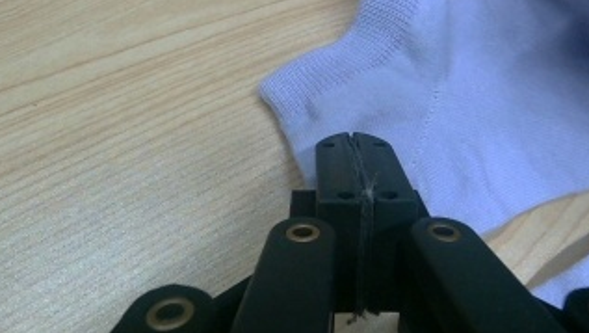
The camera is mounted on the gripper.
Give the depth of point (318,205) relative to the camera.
0.075 m
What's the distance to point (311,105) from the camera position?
0.105 m
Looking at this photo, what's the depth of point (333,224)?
0.075 m
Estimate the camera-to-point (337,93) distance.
0.106 m
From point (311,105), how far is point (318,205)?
0.038 m
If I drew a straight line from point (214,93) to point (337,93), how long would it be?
0.040 m
